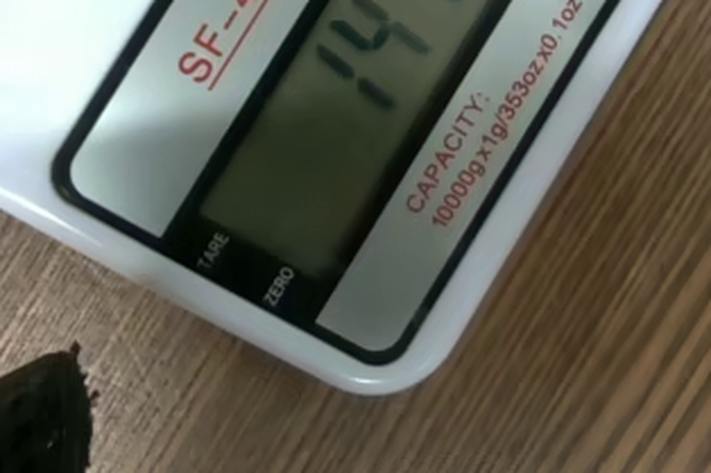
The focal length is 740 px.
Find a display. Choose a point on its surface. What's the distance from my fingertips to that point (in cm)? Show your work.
Where the fingertips would meet: at (441, 400), depth ~ 9.5 cm
Display: at (372, 62), depth ~ 10.4 cm
Forward = object depth - fingertip depth = 10.4 - 9.5 = 0.9 cm
Right of the fingertips ~ -1.0 cm
Down from the fingertips ~ -4.5 cm
Distance = sqrt(forward**2 + right**2 + down**2) = sqrt(0.9**2 + (-1.0)**2 + (-4.5)**2) = 4.7 cm
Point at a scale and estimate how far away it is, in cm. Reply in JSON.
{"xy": [247, 23], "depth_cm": 10.1}
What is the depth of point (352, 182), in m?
0.105
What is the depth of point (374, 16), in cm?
10.4
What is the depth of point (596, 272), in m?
0.129
